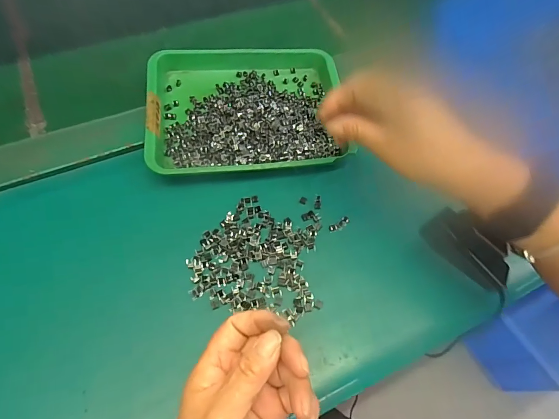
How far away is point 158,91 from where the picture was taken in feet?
1.29

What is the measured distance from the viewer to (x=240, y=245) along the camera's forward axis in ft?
1.04

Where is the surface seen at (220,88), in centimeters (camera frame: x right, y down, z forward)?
(-7.0, -14.2, 40.4)

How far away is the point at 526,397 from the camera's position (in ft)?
2.98

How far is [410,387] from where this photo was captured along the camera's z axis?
3.127ft

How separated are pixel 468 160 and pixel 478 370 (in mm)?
967

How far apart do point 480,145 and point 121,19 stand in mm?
494

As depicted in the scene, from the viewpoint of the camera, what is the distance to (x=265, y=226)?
330 mm

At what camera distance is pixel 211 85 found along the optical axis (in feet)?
1.33

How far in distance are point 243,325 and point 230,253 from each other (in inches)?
3.37

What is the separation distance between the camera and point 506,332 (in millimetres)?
844

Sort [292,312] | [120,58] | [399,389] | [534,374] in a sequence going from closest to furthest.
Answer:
[292,312]
[120,58]
[534,374]
[399,389]

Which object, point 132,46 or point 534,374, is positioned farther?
point 534,374

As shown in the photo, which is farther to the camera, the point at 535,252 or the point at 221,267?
the point at 221,267

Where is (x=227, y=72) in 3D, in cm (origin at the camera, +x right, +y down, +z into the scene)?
(-6.4, -16.7, 41.8)

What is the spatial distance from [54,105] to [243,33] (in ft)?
0.92

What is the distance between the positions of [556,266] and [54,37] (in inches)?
23.27

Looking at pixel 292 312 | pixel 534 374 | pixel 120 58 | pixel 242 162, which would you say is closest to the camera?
pixel 292 312

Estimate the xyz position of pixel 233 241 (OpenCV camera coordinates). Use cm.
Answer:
(-4.3, 3.0, 32.0)

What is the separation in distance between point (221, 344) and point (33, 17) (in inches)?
19.90

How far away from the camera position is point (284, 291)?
0.30 metres

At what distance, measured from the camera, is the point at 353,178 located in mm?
376

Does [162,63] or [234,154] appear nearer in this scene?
[234,154]
